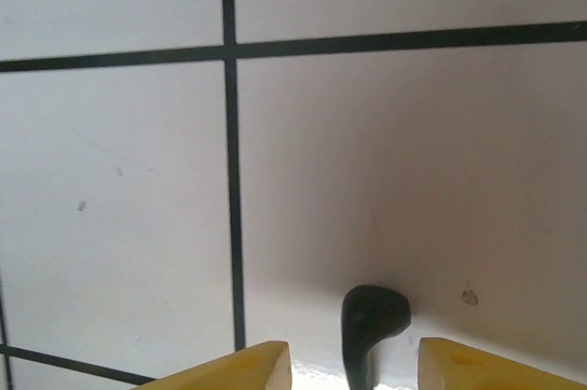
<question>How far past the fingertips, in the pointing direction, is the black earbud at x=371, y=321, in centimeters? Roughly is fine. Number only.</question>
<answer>1</answer>
